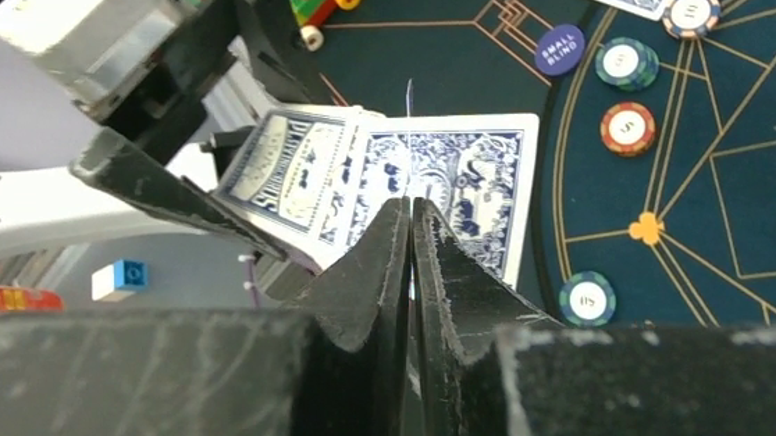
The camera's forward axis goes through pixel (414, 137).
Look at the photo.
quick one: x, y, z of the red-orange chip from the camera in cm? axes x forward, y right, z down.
46.5, 16.3, -0.9
